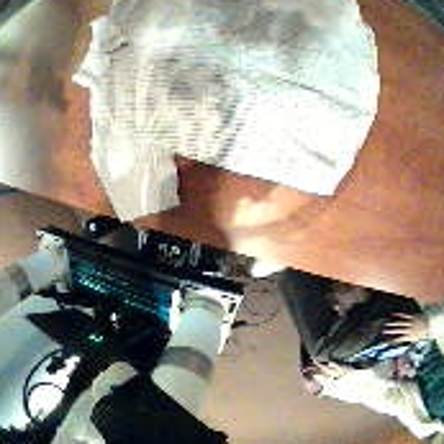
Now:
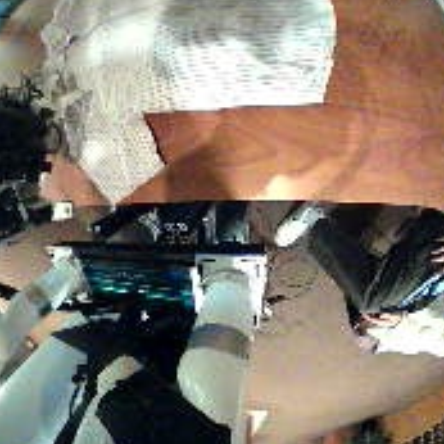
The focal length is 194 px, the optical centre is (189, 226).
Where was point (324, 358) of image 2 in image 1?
[270, 387]
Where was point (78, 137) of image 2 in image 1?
[104, 149]
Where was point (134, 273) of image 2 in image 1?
[118, 278]
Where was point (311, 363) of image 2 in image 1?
[257, 389]
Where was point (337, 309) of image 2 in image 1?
[292, 347]
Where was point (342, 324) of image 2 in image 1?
[293, 363]
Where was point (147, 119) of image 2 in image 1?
[176, 160]
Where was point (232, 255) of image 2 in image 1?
[214, 288]
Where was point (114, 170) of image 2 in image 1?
[132, 192]
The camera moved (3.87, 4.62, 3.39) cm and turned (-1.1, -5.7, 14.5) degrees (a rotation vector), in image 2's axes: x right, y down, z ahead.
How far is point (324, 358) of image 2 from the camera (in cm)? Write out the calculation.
Match in image 1: (270, 387)
Lens distortion: too large to triangulate
Estimated depth ≈ 124.8 cm
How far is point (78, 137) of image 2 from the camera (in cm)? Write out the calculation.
Match in image 1: (104, 149)
Lens distortion: too large to triangulate
Estimated depth ≈ 26.2 cm
